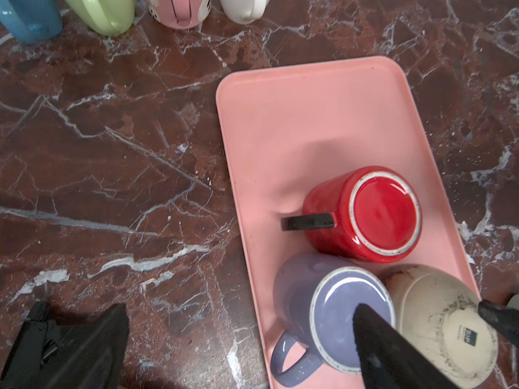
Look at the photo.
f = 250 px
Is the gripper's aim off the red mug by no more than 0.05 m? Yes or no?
no

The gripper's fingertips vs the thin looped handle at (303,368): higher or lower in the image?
In the image, the gripper's fingertips appear higher than the thin looped handle at (303,368).

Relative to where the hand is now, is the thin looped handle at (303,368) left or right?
Right.

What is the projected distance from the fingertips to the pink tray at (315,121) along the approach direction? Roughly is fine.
Looks like 0.26 m.

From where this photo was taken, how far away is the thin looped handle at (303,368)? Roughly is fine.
I'd say 0.20 m.

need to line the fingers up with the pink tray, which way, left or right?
Right, that's it.

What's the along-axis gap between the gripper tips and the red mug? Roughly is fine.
Around 0.12 m forward.

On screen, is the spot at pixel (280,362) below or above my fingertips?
In the photo, the spot at pixel (280,362) is below the fingertips.

